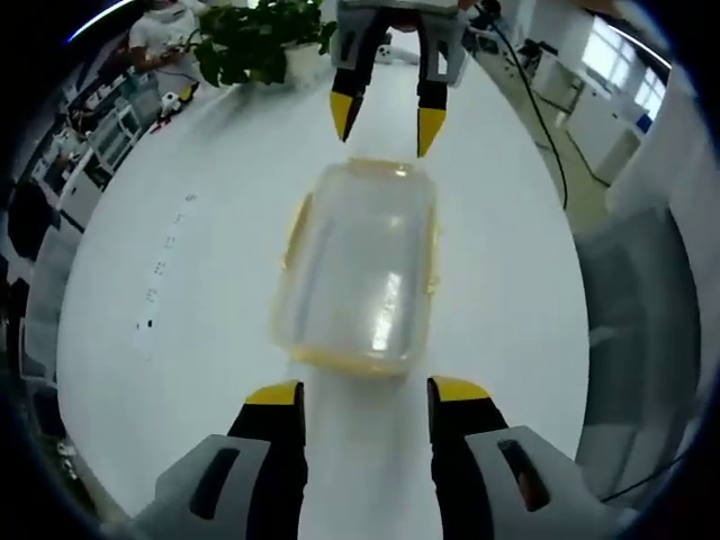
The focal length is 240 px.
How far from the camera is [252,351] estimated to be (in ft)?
0.705

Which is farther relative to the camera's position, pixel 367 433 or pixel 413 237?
pixel 413 237

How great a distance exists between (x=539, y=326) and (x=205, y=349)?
380 millimetres

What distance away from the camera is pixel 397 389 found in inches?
7.89

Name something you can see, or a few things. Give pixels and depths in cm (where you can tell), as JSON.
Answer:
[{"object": "leafy green potted plant", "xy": [251, 41]}, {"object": "broad white round table", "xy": [203, 339], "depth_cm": 21.8}, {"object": "broad white desk", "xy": [203, 304], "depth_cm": 23.4}]

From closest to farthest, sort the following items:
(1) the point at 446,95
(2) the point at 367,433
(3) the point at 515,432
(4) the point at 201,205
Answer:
(3) the point at 515,432 < (1) the point at 446,95 < (2) the point at 367,433 < (4) the point at 201,205

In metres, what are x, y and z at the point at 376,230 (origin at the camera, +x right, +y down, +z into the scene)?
(0.012, -0.046, 0.264)

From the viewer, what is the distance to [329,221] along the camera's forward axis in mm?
270

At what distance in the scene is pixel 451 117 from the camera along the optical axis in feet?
1.169

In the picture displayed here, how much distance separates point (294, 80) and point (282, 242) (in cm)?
41.1

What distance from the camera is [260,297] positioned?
9.31 inches

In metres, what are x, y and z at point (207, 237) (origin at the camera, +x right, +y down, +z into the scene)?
(-0.213, -0.044, 0.269)

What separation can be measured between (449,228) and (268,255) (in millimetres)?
210

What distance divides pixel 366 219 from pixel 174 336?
0.281 metres

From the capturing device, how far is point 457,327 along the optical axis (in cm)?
22.0

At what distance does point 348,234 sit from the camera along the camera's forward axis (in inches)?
10.34

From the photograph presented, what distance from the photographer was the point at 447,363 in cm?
20.8

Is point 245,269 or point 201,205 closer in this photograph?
point 245,269
